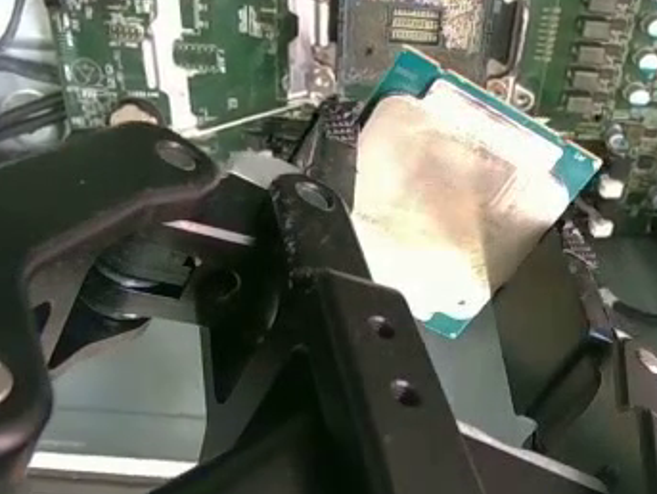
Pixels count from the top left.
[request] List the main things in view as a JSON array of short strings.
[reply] ["black robot gripper", "CPU with a silver metal lid", "green circuit board", "CPU socket", "black cables", "thin metal rod"]
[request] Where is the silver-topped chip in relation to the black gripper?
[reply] The chip is held between the gripper's fingers, above the computer's parts.
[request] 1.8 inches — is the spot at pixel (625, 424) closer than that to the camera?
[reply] No.
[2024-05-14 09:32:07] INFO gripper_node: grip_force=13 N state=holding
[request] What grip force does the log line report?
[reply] The log line reports a grip force of 13 N.
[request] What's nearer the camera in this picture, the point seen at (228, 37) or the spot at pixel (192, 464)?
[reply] spot at pixel (192, 464)
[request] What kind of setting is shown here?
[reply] Inside an open computer or server
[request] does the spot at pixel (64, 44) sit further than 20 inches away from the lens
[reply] No.
